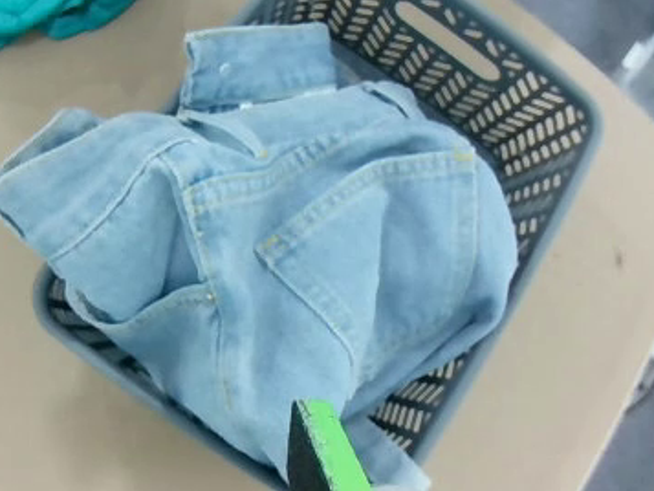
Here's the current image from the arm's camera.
Operator: Checking: how far is pixel (33, 486) from my camera right now? Reply in plain English.
Robot: It's 407 millimetres away.
Operator: Checking: how far is pixel (328, 103) from my camera right now? Reply in plain English.
Robot: It's 375 millimetres away.
Operator: Checking: how far is pixel (162, 449) from my camera right now? Reply in plain English.
Robot: It's 431 millimetres away.
Operator: Checking: how far is pixel (136, 429) from my camera right now? Reply in plain English.
Robot: It's 429 millimetres away.
